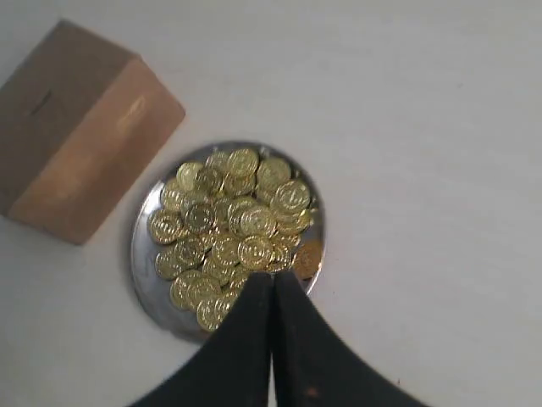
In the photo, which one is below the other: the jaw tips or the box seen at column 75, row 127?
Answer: the jaw tips
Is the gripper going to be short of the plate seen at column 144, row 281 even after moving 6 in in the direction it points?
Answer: yes
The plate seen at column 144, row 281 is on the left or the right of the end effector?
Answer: left
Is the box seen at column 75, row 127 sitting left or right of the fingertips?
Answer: left
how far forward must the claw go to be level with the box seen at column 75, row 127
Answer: ~10.8 in
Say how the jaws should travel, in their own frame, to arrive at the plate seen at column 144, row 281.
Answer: 4.8 in to the left, 6.1 in down, 9.9 in forward
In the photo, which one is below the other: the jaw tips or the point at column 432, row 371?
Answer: the point at column 432, row 371
